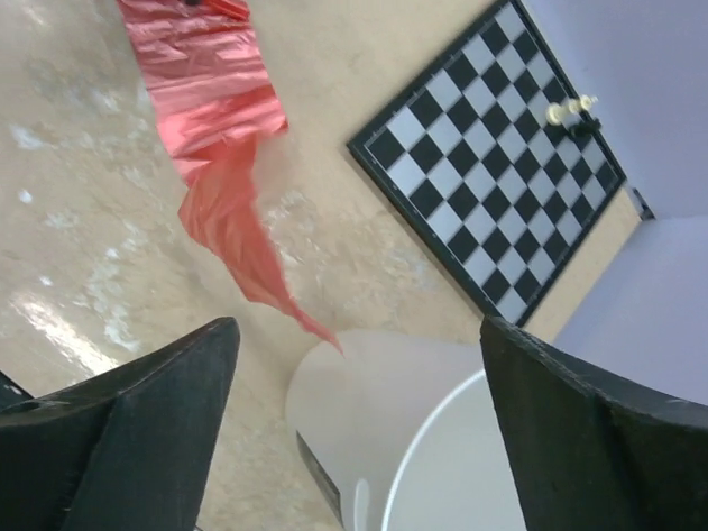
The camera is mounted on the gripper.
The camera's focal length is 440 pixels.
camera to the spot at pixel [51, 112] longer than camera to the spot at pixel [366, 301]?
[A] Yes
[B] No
B
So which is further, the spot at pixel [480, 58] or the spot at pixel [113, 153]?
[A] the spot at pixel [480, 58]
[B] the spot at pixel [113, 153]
A
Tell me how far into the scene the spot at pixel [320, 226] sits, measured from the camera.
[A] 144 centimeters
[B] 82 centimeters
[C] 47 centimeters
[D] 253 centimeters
C
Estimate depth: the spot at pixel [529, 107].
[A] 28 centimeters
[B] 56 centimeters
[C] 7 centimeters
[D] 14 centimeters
B
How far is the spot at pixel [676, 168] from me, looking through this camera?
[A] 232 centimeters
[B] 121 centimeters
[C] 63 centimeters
C
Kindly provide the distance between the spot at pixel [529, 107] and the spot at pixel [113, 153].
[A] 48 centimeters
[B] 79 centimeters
A
